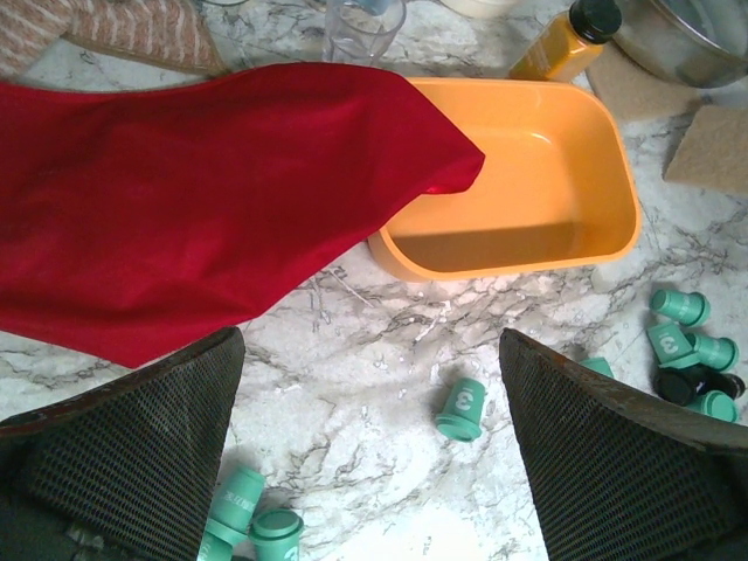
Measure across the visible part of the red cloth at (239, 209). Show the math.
True span ~ 19.4 cm
Endpoints: (231, 75), (247, 320)
Span in the image = sqrt((247 - 231)**2 + (320 - 75)**2) = 246 px
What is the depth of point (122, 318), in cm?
30.1
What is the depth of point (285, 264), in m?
0.323
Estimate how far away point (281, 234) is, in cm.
32.5
